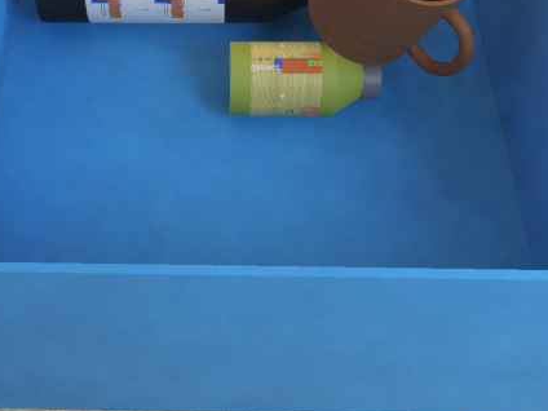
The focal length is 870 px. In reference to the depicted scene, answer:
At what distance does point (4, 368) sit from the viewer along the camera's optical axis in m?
0.481

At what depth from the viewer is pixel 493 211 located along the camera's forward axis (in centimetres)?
64.0

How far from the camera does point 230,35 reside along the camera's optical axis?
72.7 cm

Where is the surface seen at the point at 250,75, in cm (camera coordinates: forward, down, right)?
(63.5, -9.5, -1.8)

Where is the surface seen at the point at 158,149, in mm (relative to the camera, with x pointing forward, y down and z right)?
(653, -43, -87)

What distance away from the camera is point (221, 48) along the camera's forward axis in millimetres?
718

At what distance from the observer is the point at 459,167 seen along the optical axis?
661 mm

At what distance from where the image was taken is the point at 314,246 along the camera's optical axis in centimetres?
61.2

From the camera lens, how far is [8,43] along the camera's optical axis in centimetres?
69.9

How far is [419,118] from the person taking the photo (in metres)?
0.686

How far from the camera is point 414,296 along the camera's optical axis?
422 millimetres

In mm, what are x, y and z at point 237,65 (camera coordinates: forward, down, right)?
(635, -102, -27)
